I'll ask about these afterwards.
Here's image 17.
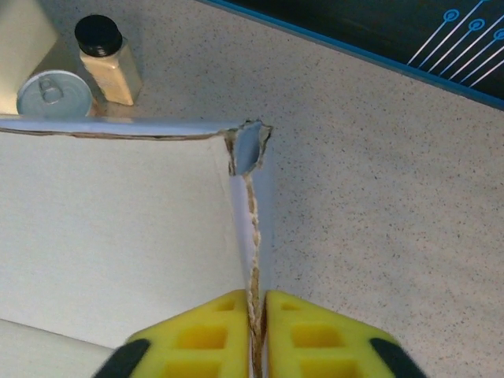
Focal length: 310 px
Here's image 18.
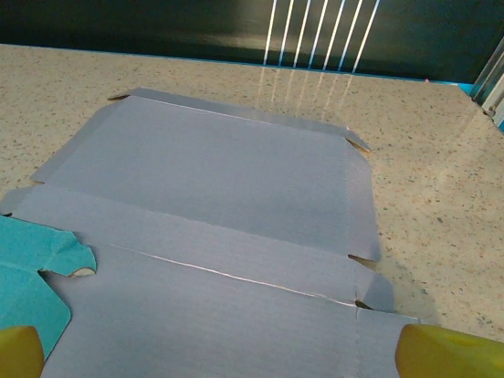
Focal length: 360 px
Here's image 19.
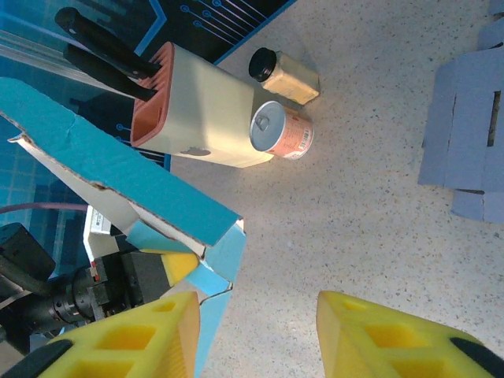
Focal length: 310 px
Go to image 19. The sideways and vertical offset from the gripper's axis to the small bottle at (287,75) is 43 millimetres to the right and 30 millimetres up.
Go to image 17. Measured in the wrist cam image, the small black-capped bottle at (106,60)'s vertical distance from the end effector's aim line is 55 millimetres up.
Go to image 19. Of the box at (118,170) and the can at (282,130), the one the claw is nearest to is the box.
